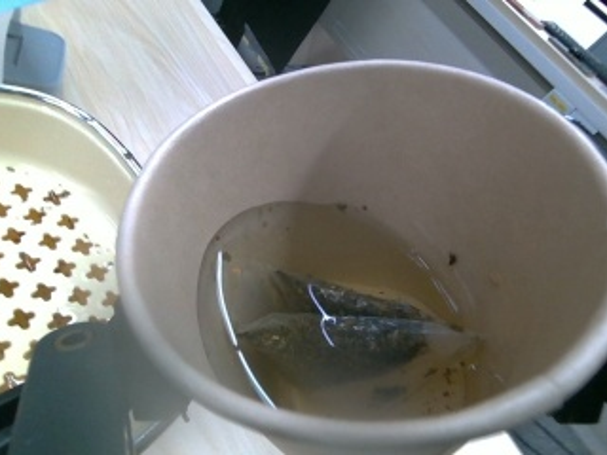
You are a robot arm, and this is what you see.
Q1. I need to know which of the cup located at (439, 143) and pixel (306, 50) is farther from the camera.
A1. Pixel (306, 50)

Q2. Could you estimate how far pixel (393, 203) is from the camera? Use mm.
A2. ~128mm

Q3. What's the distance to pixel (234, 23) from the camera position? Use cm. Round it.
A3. ~162cm

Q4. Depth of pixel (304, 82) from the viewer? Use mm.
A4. ~98mm

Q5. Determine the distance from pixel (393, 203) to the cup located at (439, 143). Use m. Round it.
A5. ~0.03m

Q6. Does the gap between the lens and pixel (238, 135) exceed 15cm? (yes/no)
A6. No

